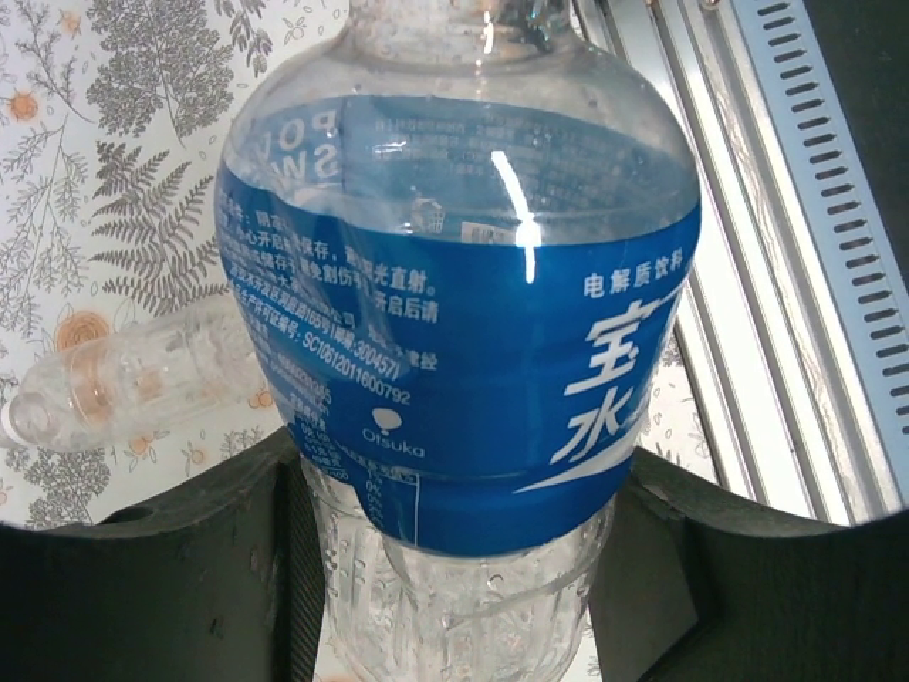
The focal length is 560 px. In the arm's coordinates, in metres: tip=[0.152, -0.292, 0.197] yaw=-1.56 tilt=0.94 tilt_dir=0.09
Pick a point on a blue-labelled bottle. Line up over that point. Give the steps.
Blue-labelled bottle: at (467, 327)
Going straight down, the gripper lands at: (453, 412)
Error right in the picture ~ 0.012 m
Error up in the picture ~ 0.014 m
Picture right, in the arm's axes = (cos(yaw), sin(yaw)) = (cos(-1.56), sin(-1.56)) = (0.011, -1.000)
Picture up, in the arm's axes = (-sin(yaw), cos(yaw)) = (1.000, 0.011)
Move = error right * picture right + error up * picture up = 0.012 * (0.011, -1.000) + 0.014 * (1.000, 0.011) = (0.014, -0.012) m
Target = tip + move = (0.152, -0.292) + (0.014, -0.012) = (0.166, -0.304) m
Length of the move = sqrt(0.014**2 + (-0.012)**2) = 0.018 m
Lined up before moving (within 0.02 m)? 0.018 < 0.02, so yes
